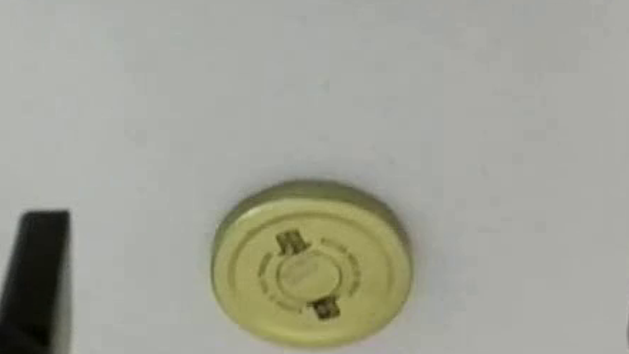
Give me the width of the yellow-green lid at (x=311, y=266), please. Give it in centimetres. 6.8 cm.
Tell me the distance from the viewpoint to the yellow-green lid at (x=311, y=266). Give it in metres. 0.355 m.
